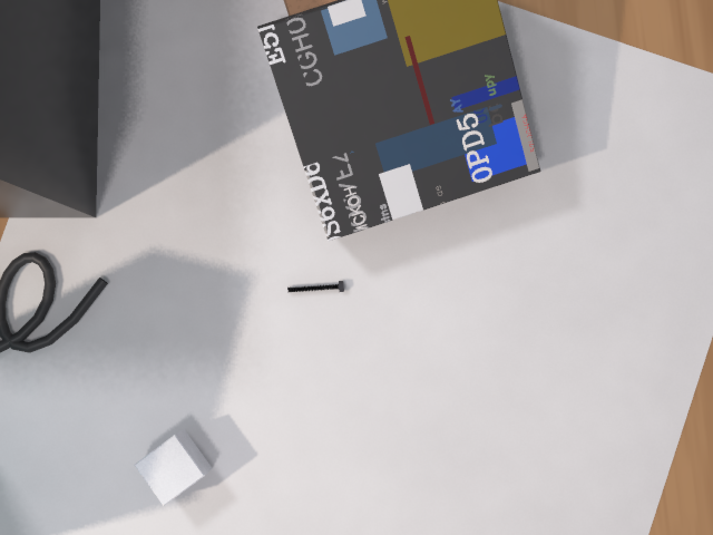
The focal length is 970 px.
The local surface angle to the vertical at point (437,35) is 70 degrees.
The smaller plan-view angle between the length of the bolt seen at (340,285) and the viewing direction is 89 degrees.
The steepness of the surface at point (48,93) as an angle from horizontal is 90 degrees.
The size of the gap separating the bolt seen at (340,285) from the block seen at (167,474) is 80 mm.
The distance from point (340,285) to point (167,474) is 116 mm.
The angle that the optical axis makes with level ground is 87 degrees.
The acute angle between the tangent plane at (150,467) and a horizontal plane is 0 degrees.
